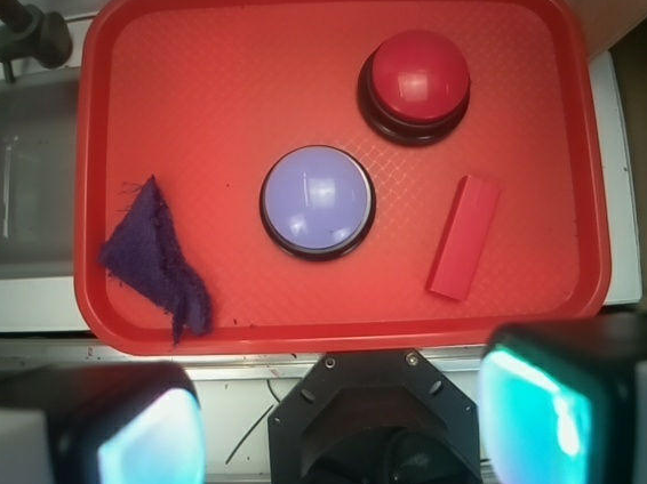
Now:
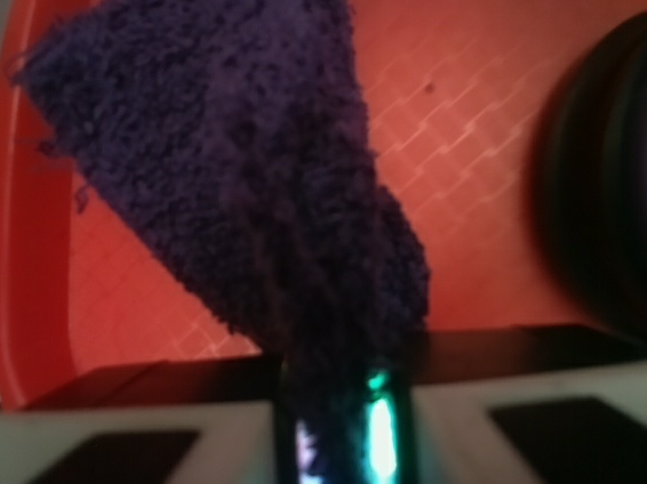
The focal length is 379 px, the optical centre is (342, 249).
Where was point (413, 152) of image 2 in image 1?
[223, 201]
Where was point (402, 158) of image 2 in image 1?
[220, 203]
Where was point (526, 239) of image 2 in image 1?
[264, 227]
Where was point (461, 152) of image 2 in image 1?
[239, 200]
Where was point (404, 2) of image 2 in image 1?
[217, 151]
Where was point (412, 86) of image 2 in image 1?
[221, 179]
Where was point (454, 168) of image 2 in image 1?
[238, 206]
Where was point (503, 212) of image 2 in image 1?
[256, 219]
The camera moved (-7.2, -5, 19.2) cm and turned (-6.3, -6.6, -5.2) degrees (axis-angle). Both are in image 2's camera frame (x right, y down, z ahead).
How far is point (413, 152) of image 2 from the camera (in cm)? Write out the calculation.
In image 1: (223, 201)
Lens distortion: small
With the camera's turn undone = (223, 201) rotated by (6.3, 6.6, 5.2) degrees = (274, 151)
Parallax in x = 274 - 413 = -139 px
Pixels from centre = 274 - 342 = -68 px
Depth = (focal length × move right - pixels from centre × move ahead) / parallax = (379 × (-7.2) - (-68) × 19.2) / (-139) = (-2728.8 - (-1305.6)) / (-139) = -1423.2 / (-139) = 10.2 cm
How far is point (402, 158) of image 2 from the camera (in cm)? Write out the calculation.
In image 1: (220, 203)
Lens distortion: small
With the camera's turn undone = (220, 203) rotated by (6.3, 6.6, 5.2) degrees = (271, 153)
Parallax in x = 271 - 402 = -131 px
Pixels from centre = 271 - 342 = -71 px
Depth = (focal length × move right - pixels from centre × move ahead) / parallax = (379 × (-7.2) - (-71) × 19.2) / (-131) = (-2728.8 - (-1363.2)) / (-131) = -1365.6 / (-131) = 10.4 cm
